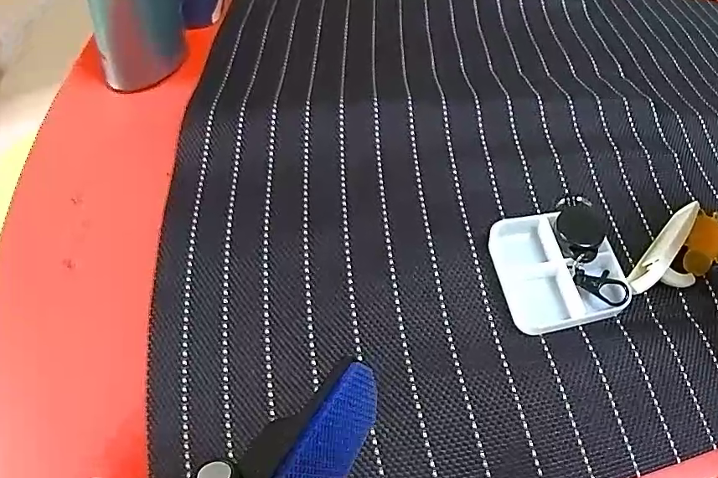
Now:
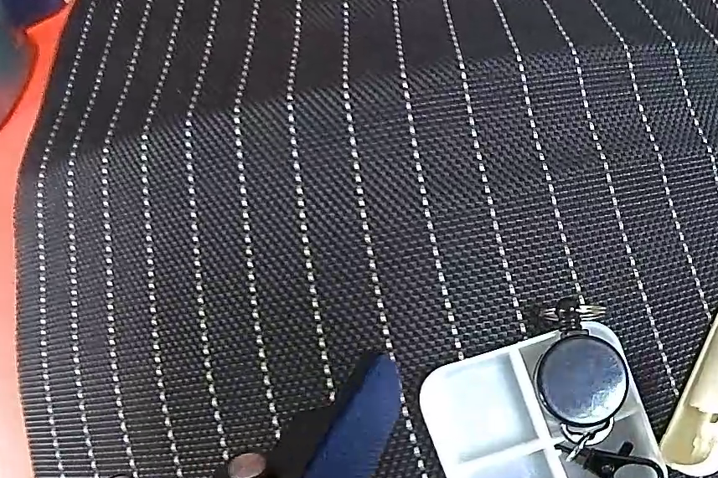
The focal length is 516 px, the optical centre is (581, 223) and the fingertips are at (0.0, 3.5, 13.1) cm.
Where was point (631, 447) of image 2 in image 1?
[609, 273]
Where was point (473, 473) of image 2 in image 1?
[514, 281]
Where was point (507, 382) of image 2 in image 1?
[536, 236]
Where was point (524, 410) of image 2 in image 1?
[545, 252]
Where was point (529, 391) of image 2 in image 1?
[549, 238]
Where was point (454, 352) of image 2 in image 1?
[505, 217]
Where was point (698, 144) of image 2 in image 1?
[640, 149]
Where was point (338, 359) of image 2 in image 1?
[431, 222]
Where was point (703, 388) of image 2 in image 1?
[649, 259]
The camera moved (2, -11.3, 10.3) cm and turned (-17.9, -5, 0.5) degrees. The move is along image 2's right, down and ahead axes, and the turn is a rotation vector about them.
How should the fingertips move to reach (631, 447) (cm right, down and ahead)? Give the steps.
In image 1: (609, 273)
Lens distortion: large, but it has little effect on this depth
With the camera's turn undone = (609, 273) rotated by (17.9, 5, -0.5) degrees = (656, 109)
Disparity in y = 109 - 447 = -338 px
Pixels from centre = 109 - 223 = -114 px
Depth = (focal length * move down - pixels from centre * move ahead) / disparity = (516 * (-11.3) - (-114) * 10.3) / (-338) = (-5830.8 - (-1174.2)) / (-338) = -4656.6 / (-338) = 13.8 cm
Right of the camera ≈ 1.4 cm
Down from the camera ≈ 6.4 cm
Offset = (right, down, depth) - fingertips = (1.4, 6.4, 13.8) - (0.0, 3.5, 13.1) = (1.4, 2.9, 0.7) cm
Between the fingers? no
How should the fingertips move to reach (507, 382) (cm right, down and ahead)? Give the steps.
In image 1: (536, 236)
Lens distortion: small
With the camera's turn undone = (536, 236) rotated by (17.9, 5, -0.5) degrees = (580, 71)
Disparity in y = 71 - 382 = -311 px
Pixels from centre = 71 - 223 = -152 px
Depth = (focal length * move down - pixels from centre * move ahead) / disparity = (516 * (-11.3) - (-152) * 10.3) / (-311) = (-5830.8 - (-1565.6)) / (-311) = -4265.2 / (-311) = 13.7 cm
Right of the camera ≈ -2.1 cm
Down from the camera ≈ 4.4 cm
Offset = (right, down, depth) - fingertips = (-2.1, 4.4, 13.7) - (0.0, 3.5, 13.1) = (-2.1, 0.9, 0.6) cm
Between the fingers? maybe
